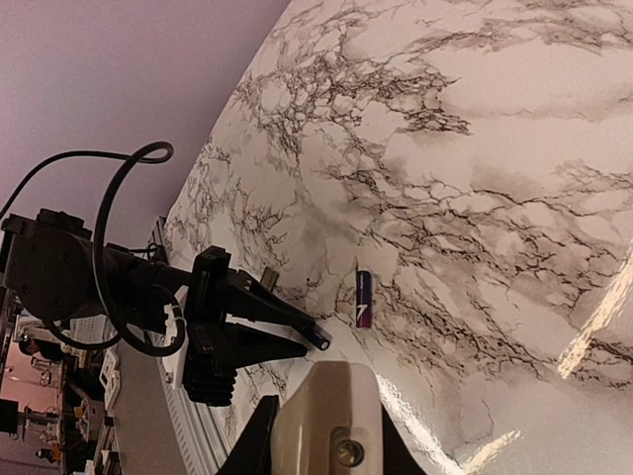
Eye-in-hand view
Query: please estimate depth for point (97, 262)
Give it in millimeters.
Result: 178 millimeters
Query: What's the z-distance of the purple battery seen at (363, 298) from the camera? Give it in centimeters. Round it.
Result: 25 centimeters
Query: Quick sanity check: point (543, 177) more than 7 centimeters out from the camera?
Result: yes
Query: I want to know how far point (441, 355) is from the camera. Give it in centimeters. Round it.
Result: 19 centimeters
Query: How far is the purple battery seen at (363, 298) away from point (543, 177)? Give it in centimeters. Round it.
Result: 15 centimeters
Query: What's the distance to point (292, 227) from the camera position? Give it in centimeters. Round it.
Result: 35 centimeters
